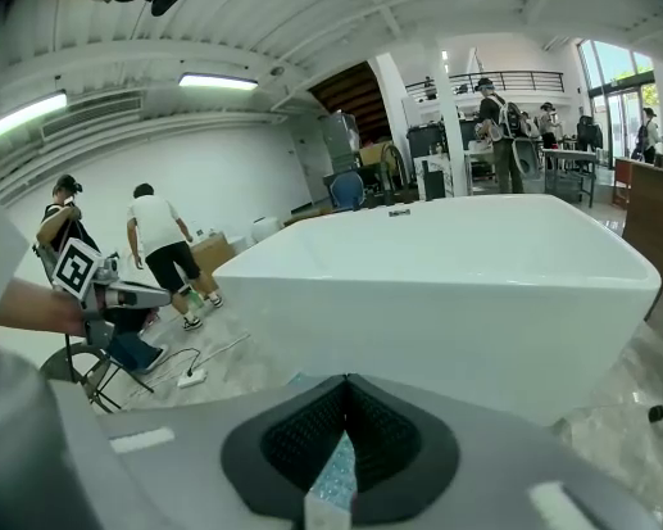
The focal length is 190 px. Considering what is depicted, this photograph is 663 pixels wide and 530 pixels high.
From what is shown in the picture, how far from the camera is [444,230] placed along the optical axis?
0.837 metres

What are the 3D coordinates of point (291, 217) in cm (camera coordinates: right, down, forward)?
(-95.9, -114.4, 465.9)

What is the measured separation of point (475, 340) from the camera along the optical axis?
318 millimetres

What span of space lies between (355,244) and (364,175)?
2197mm

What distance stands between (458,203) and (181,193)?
3.731m

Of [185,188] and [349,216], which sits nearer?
[349,216]

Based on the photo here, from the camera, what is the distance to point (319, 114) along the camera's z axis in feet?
14.622

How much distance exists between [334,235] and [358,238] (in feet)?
0.560

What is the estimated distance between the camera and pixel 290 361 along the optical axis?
85.1 centimetres

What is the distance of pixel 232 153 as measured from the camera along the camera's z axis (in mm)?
3433

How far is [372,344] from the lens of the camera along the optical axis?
1.585 ft

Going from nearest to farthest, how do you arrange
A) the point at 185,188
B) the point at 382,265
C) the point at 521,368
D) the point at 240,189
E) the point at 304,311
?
the point at 521,368
the point at 304,311
the point at 382,265
the point at 185,188
the point at 240,189

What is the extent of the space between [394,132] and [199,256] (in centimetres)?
345.9

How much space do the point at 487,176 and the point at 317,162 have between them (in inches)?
166.25

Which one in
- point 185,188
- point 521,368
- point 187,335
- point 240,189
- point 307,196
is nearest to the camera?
point 521,368

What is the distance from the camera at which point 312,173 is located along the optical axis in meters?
5.118

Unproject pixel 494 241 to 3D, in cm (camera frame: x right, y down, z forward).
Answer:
(72.9, -11.8, 71.4)

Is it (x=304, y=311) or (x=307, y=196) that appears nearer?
(x=304, y=311)

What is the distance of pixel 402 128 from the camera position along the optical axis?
3.095 metres

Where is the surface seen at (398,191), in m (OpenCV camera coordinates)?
(1.091, -1.235, 3.065)

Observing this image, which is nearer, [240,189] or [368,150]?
[368,150]

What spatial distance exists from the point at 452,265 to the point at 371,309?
668 mm

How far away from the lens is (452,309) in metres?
0.319
